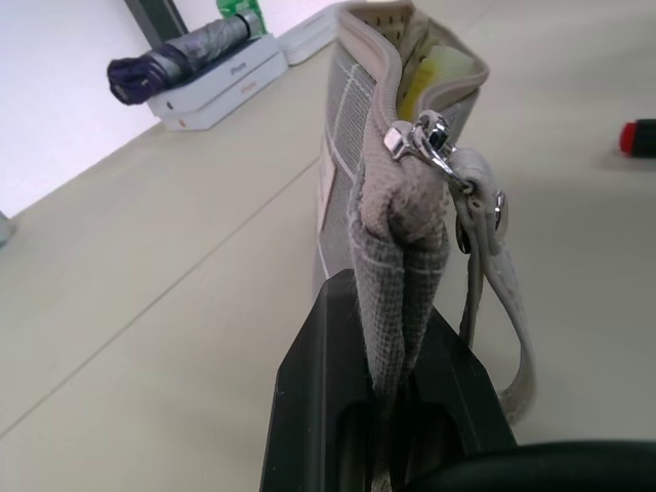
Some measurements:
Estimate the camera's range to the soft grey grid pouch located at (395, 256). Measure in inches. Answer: 2.3 inches.
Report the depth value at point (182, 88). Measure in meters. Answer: About 0.508 meters.
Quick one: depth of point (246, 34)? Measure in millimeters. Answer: 599 millimeters.
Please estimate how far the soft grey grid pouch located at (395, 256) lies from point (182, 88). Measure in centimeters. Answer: Around 52.9 centimeters.
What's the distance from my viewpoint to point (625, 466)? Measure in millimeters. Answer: Depth: 48 millimeters.
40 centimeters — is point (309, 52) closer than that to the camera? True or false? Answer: false
